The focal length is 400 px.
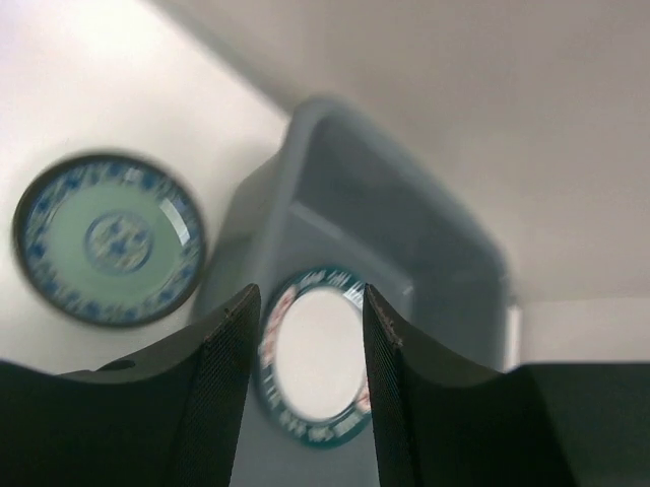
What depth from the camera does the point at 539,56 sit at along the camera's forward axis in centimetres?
36.8

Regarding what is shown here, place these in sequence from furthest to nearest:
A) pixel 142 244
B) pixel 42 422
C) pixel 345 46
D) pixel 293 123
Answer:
1. pixel 345 46
2. pixel 142 244
3. pixel 293 123
4. pixel 42 422

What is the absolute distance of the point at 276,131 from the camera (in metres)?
0.480

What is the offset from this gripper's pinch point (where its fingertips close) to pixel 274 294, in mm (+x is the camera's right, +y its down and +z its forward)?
(-48, 35, 281)

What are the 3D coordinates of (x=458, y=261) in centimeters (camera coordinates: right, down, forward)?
(17.6, 1.8, 52.5)

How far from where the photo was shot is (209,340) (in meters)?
0.091

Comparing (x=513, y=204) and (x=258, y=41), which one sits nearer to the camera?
(x=258, y=41)

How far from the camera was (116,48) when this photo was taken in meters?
0.365

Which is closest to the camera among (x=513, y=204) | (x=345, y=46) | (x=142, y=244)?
(x=142, y=244)

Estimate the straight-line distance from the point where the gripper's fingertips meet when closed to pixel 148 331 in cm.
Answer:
25.2

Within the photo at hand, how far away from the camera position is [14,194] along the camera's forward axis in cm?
29.7

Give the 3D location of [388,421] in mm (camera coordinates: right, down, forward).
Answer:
(13, 35, 80)

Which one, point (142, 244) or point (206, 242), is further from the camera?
point (206, 242)

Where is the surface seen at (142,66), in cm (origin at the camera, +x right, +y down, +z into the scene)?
(-17.5, -17.4, 37.9)

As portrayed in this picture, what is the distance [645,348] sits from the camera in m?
0.705

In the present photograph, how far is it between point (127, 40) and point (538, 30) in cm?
37.7

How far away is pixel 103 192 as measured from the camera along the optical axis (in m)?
0.337

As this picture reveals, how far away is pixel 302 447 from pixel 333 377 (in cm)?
8.1

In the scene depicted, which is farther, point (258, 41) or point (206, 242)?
point (258, 41)

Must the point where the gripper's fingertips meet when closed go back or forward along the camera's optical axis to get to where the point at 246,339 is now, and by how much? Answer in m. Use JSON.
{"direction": "back", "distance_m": 0.031}

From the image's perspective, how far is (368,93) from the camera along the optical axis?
0.461 metres

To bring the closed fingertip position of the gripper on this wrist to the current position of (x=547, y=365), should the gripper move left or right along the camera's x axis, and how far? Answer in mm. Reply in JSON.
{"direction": "right", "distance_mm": 26}

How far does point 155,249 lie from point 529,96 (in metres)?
0.401

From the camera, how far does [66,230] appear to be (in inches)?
12.41

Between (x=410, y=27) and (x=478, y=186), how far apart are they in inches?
10.19

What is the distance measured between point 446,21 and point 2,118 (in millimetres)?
377

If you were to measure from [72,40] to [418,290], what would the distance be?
49.4 cm
